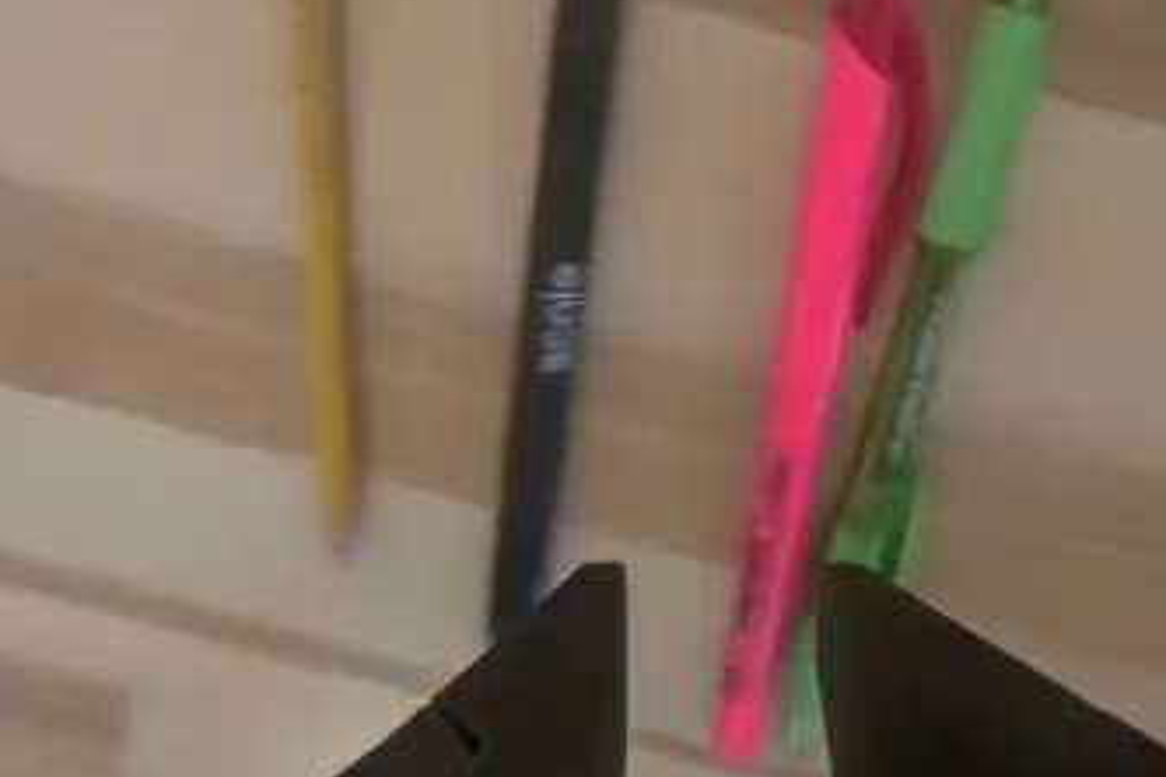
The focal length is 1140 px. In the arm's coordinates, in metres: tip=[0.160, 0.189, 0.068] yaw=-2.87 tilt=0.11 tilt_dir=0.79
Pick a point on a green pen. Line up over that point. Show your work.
Green pen: at (947, 267)
Going straight down, the gripper lands at: (731, 323)
Offset right in the picture ≈ 0.033 m
Offset up in the picture ≈ 0.011 m
Picture right, in the arm's axes = (cos(yaw), sin(yaw)) = (cos(-2.87), sin(-2.87)) = (-0.963, -0.268)
Picture up, in the arm's axes = (-sin(yaw), cos(yaw)) = (0.268, -0.963)
Move = offset right · picture right + offset up · picture up = 0.033 · (-0.963, -0.268) + 0.011 · (0.268, -0.963) = (-0.029, -0.019) m
Goal = tip + move = (0.160, 0.189) + (-0.029, -0.019) = (0.131, 0.170) m
Distance to move = √((-0.029)² + (-0.019)²) = 0.035 m
Lined up already (within 0.02 m)? 0.035 ≥ 0.02, so no
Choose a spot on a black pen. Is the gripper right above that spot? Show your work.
Black pen: at (554, 232)
Going straight down, the gripper lands at: (731, 323)
Offset right in the picture ≈ -0.029 m
Offset up in the picture ≈ 0.014 m
Picture right, in the arm's axes = (cos(yaw), sin(yaw)) = (cos(-2.87), sin(-2.87)) = (-0.963, -0.268)
Picture up, in the arm's axes = (-sin(yaw), cos(yaw)) = (0.268, -0.963)
Move = offset right · picture right + offset up · picture up = -0.029 · (-0.963, -0.268) + 0.014 · (0.268, -0.963) = (0.032, -0.006) m
Goal = tip + move = (0.160, 0.189) + (0.032, -0.006) = (0.192, 0.183) m
Distance to move = √(0.032² + (-0.006)²) = 0.033 m
Lined up (within 0.02 m)? 0.033 ≥ 0.02, so no
